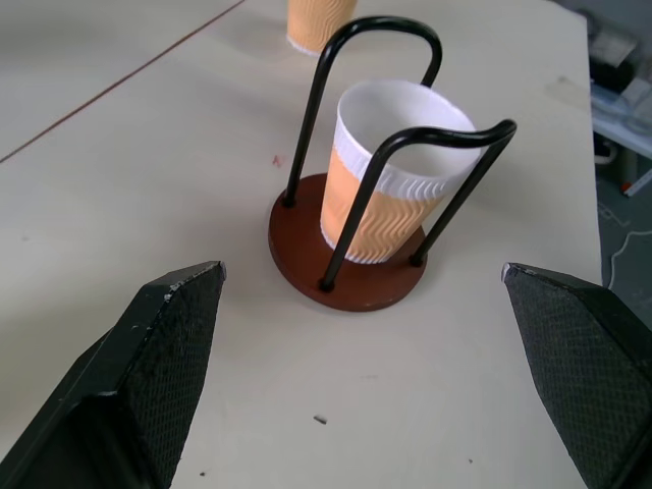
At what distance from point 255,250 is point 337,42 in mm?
126

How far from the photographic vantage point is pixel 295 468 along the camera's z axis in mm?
191

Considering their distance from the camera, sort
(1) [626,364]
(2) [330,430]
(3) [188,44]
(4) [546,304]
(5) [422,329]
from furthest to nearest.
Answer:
(3) [188,44]
(5) [422,329]
(2) [330,430]
(4) [546,304]
(1) [626,364]

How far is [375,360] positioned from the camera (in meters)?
0.230

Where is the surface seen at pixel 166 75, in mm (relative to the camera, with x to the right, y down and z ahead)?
(-127, -135, 318)

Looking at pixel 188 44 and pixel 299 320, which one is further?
pixel 188 44

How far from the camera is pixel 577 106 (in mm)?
459

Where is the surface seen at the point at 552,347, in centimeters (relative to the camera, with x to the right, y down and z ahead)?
(4.7, 2.1, 8.2)

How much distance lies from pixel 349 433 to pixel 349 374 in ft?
0.100

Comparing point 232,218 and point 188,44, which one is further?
point 188,44

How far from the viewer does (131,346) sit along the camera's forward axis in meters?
0.062

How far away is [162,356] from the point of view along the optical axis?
0.221ft

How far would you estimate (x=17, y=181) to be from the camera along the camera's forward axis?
23.5 cm

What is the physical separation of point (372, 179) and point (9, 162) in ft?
0.737

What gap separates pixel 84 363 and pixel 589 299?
8.9cm

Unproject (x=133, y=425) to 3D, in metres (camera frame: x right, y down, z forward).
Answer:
(-0.029, 0.027, 0.059)

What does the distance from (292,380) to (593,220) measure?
0.981ft

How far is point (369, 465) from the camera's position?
0.654ft

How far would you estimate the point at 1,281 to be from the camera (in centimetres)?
20.3

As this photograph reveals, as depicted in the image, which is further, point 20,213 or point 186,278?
point 20,213

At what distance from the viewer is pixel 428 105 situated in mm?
218

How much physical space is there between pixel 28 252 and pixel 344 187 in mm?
174

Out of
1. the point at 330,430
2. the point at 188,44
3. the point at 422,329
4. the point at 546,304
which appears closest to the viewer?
the point at 546,304
